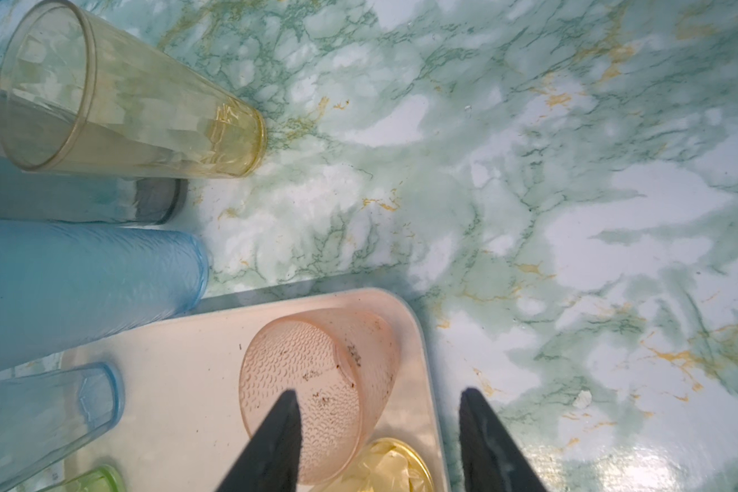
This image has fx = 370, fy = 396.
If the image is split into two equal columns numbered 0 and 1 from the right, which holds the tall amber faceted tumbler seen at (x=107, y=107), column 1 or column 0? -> Column 1
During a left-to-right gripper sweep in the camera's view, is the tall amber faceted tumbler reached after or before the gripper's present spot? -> Before
